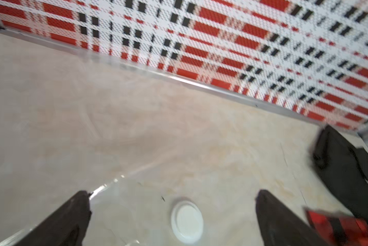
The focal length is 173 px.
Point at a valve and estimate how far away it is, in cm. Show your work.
Location: (187, 222)
Endpoints: (170, 221), (204, 221)
Apparent size = 204 - 170 = 34 px
Actual size: about 5.8 cm
Depth = focal length * actual size / apparent size = 173 * 5.8 / 34 = 29.5 cm
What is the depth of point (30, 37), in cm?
44.0
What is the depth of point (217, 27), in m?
0.432
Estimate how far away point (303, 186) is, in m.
0.390
